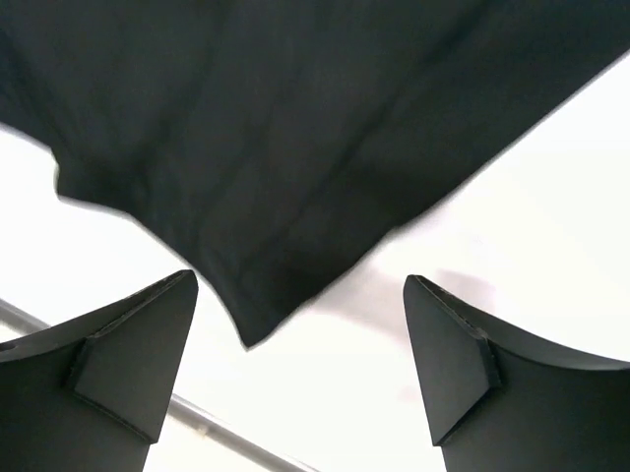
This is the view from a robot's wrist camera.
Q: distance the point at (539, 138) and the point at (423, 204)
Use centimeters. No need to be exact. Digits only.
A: 6
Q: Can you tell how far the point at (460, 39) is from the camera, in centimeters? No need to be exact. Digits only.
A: 17
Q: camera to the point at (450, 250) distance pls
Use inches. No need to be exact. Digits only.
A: 8
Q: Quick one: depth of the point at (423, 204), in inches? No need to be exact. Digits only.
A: 8
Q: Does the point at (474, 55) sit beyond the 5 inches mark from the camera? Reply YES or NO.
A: YES
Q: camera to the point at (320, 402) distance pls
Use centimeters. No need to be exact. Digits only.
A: 26
